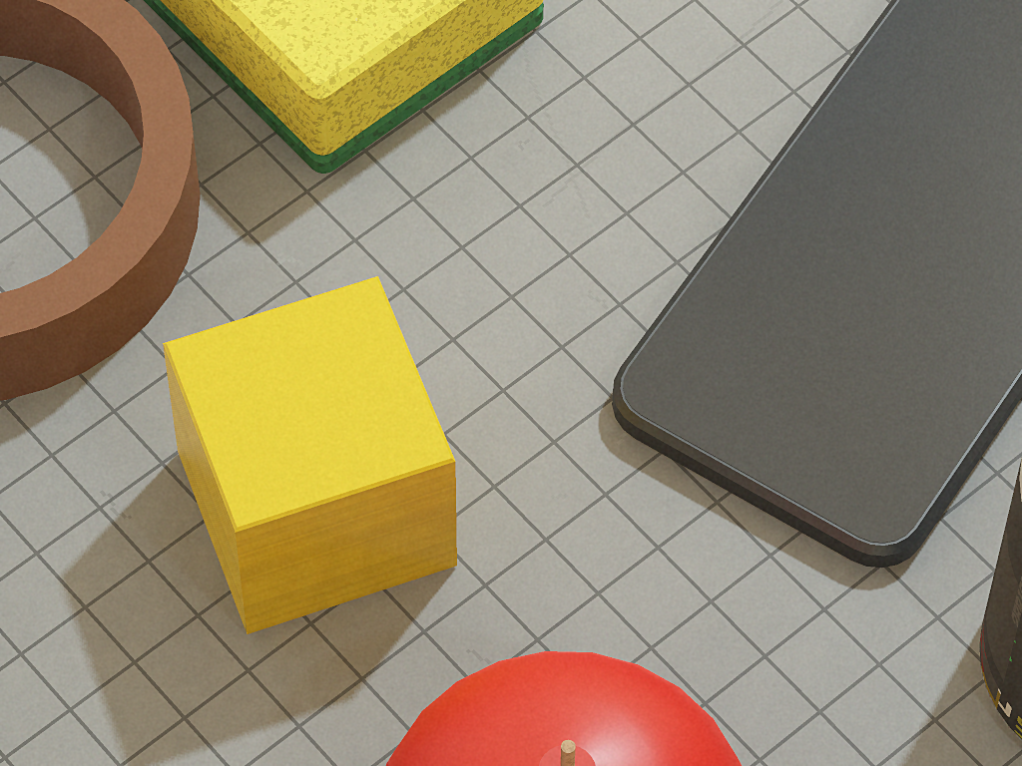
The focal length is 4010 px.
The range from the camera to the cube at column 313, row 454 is 0.754 m.
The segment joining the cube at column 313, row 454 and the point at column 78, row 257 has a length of 0.077 m.
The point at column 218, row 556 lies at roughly 0.790 m from the camera.
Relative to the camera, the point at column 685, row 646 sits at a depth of 0.783 m.
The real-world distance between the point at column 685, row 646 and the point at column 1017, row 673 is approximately 0.069 m.
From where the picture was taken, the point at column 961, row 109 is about 0.837 m away.
